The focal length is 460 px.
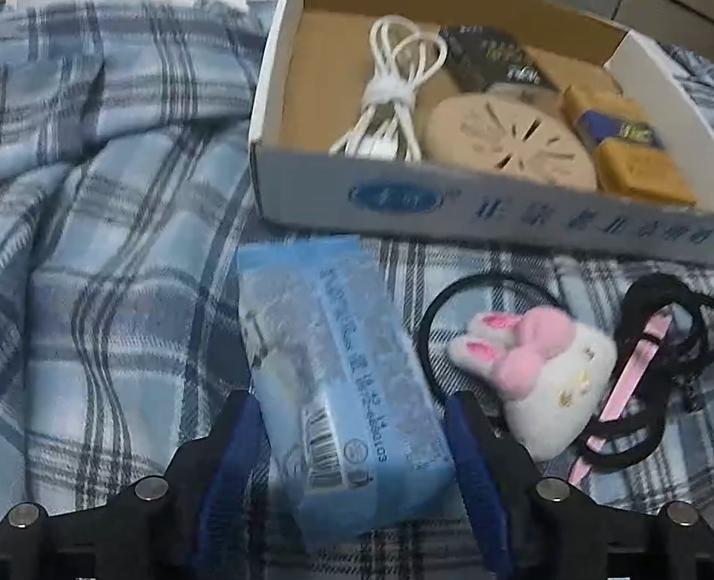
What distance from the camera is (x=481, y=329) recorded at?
142 millimetres

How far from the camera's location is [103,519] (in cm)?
6.4

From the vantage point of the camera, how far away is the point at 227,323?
138 mm

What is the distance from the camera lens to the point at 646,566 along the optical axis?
57mm

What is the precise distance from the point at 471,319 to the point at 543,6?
234mm

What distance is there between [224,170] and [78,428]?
0.360 feet

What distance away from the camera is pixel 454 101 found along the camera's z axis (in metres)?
0.19

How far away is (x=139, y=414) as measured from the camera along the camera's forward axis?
4.21 inches

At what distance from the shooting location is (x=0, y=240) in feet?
0.39

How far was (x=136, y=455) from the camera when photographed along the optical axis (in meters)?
0.11

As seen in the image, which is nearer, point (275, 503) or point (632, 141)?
point (275, 503)

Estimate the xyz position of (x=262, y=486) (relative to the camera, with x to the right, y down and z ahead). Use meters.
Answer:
(-0.026, 0.054, 0.116)

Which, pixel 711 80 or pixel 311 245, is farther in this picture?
pixel 711 80

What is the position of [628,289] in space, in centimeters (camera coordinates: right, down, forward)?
(11.5, 0.0, 16.8)

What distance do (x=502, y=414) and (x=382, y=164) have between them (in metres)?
0.09

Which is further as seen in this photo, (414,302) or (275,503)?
(414,302)

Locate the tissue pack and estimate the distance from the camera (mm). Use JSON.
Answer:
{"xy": [345, 377], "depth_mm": 109}

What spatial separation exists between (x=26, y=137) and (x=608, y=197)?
0.22m
